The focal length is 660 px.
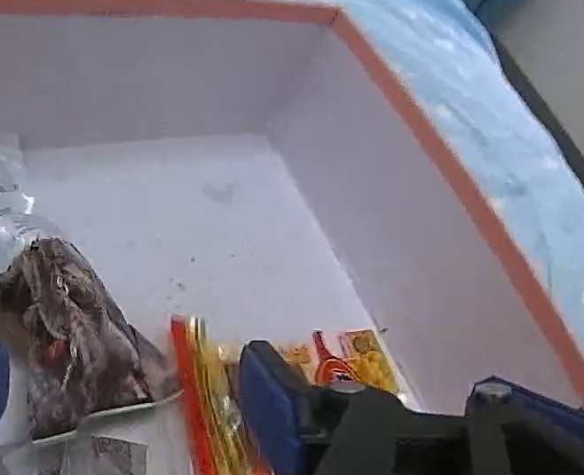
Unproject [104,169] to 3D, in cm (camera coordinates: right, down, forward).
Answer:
(-11.0, -4.0, 37.9)

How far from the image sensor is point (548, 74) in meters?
2.18

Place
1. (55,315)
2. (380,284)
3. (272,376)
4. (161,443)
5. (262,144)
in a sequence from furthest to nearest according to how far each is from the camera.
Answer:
(262,144), (380,284), (161,443), (55,315), (272,376)

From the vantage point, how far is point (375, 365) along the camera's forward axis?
393 mm

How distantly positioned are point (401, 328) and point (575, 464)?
32.4 cm

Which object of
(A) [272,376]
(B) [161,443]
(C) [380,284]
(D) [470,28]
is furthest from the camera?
(D) [470,28]

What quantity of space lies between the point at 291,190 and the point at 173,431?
197 mm

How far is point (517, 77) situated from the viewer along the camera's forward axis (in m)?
2.26

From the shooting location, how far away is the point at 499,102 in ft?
2.42

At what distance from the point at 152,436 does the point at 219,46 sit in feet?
0.71

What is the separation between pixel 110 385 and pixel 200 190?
171 millimetres

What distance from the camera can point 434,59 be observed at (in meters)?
0.70

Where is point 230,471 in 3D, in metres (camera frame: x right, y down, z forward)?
(-0.025, 0.111, 0.303)

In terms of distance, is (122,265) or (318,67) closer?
(122,265)

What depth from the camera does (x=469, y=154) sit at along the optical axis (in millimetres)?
618

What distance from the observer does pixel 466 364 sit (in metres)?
0.37

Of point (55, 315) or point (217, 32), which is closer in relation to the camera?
point (55, 315)

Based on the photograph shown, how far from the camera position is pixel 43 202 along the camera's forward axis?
1.126ft

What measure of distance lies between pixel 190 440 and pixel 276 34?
9.30 inches

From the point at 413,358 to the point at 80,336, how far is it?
217 millimetres

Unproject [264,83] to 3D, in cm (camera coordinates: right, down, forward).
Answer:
(-1.6, -9.8, 42.1)

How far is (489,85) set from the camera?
751 mm

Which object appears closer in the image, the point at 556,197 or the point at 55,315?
the point at 55,315
